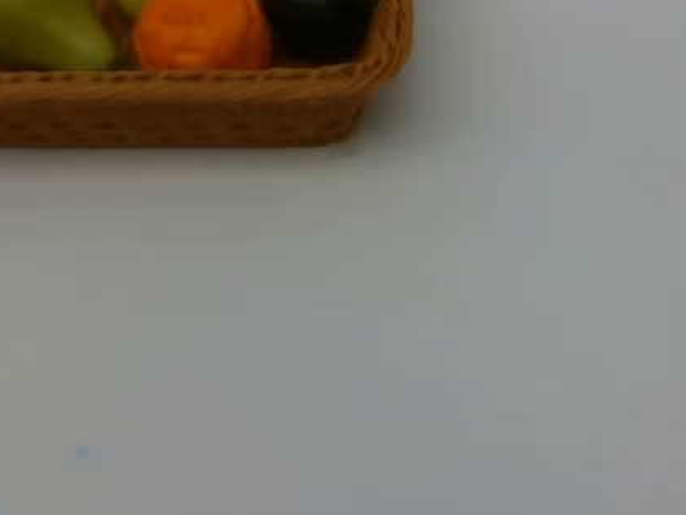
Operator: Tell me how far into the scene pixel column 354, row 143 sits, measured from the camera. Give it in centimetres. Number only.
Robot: 54.9
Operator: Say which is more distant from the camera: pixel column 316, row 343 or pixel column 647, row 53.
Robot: pixel column 647, row 53
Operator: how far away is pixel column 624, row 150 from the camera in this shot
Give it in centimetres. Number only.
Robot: 53.4
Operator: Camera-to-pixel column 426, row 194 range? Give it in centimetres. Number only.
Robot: 51.9
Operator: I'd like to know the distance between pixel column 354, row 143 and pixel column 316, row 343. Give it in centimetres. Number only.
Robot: 14.0
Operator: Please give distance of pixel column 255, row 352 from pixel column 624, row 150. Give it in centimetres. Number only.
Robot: 23.1
